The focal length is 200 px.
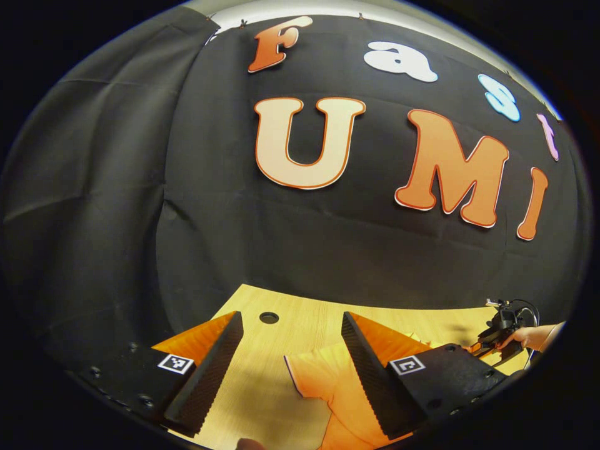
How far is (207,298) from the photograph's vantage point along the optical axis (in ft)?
2.093

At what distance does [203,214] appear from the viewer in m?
0.570

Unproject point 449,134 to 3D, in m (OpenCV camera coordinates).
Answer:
(0.394, -0.272, 0.360)

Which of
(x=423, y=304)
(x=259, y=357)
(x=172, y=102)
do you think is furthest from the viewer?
(x=423, y=304)

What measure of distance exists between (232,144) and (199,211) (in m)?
0.258

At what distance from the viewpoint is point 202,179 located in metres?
0.541

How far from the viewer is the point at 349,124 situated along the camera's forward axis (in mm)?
450

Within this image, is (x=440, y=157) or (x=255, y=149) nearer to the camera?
(x=440, y=157)

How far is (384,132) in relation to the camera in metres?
0.431

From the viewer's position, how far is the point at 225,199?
582 mm

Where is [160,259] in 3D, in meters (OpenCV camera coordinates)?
(-0.479, 0.131, 0.557)

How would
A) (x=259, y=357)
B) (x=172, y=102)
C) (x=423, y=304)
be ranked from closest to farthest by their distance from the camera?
(x=259, y=357) → (x=172, y=102) → (x=423, y=304)

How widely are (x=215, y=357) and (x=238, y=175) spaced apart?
578mm

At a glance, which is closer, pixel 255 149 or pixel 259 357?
pixel 259 357

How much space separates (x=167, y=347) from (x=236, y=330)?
0.062 meters

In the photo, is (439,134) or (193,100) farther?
(193,100)

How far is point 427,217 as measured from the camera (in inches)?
17.55

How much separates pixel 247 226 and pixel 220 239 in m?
0.105

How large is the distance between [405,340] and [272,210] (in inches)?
20.26

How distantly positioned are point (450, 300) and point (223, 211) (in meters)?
0.852

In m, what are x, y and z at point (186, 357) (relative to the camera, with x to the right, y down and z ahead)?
(-0.061, 0.081, 0.072)

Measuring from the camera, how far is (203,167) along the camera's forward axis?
533mm

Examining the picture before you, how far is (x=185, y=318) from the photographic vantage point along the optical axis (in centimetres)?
61.4
